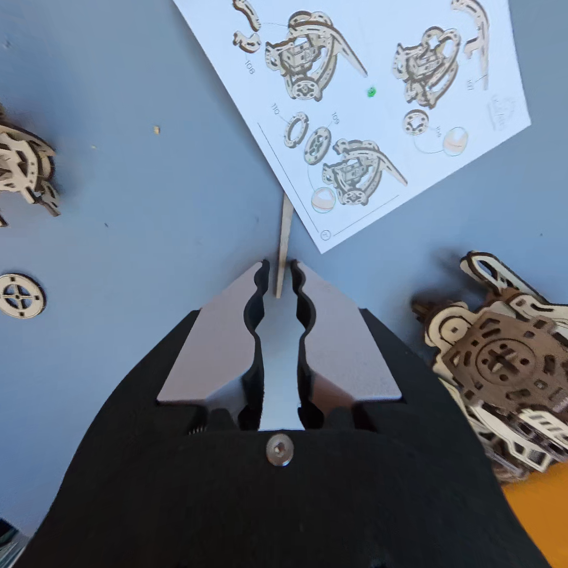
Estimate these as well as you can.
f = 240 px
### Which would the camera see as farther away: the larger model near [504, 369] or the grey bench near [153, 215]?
It would be the grey bench.

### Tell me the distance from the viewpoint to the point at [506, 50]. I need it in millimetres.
It's about 126 millimetres away.

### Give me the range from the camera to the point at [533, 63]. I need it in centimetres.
13.1 centimetres from the camera.

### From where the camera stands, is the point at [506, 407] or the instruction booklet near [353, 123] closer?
I'd say the point at [506, 407].

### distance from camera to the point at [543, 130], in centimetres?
The depth is 14.0 centimetres.

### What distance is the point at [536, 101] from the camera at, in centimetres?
Its depth is about 13.5 centimetres.

